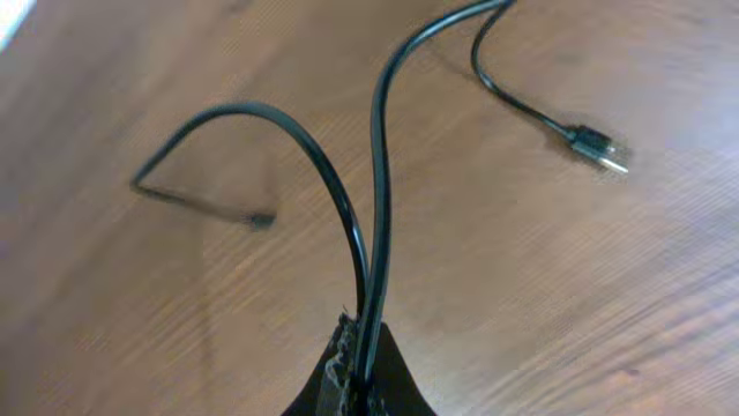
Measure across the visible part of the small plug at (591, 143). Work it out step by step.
Physical size ≈ 3.3 cm
Endpoints: (569, 131), (626, 162)
Size in pixels = sqrt((626 - 569)^2 + (162 - 131)^2) = 65 px
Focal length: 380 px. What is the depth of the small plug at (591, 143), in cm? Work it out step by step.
Distance = focal length * physical size / size in pixels = 380 * 3.3 / 65 = 19.3 cm
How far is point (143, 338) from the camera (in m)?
0.273
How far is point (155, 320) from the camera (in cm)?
26.9
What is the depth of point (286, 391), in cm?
25.2
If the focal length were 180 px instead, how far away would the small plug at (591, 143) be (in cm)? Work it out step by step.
Distance = focal length * physical size / size in pixels = 180 * 3.3 / 65 = 9.1 cm
